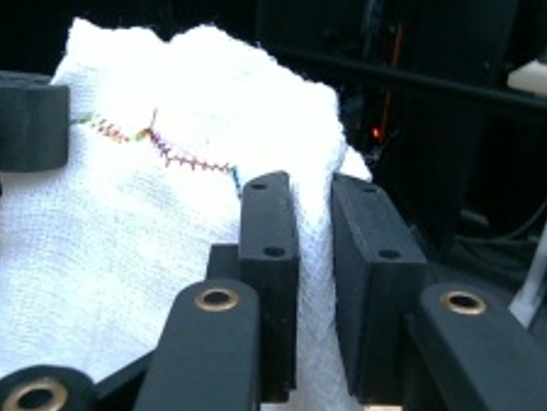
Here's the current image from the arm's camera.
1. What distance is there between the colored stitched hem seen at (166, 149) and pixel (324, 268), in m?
0.052
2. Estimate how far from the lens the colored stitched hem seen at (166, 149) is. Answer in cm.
12.7
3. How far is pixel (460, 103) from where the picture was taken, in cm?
97.4
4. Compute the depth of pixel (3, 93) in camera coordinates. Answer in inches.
5.4
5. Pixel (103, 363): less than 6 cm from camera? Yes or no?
no
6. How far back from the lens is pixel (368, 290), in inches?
3.0
